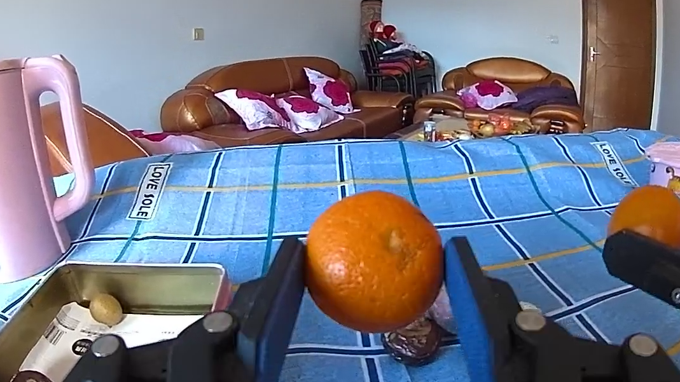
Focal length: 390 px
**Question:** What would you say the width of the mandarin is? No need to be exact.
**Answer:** 41 mm, roughly.

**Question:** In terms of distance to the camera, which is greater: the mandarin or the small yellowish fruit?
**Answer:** That's the small yellowish fruit.

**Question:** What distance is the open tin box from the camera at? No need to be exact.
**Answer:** I'd estimate 191 mm.

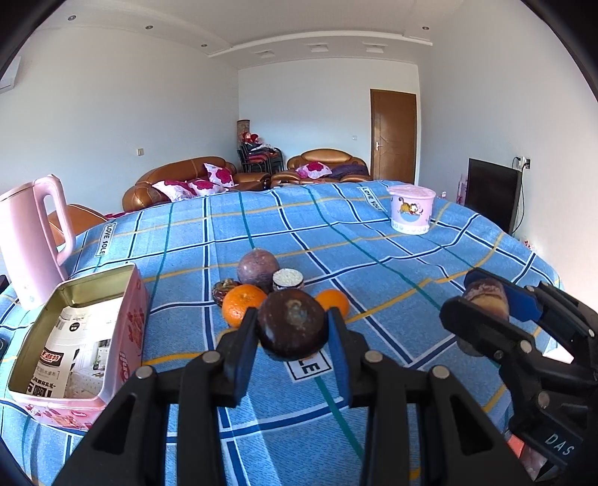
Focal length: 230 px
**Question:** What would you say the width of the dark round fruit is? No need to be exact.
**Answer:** 34 mm, roughly.

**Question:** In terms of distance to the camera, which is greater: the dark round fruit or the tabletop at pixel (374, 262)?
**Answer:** That's the tabletop.

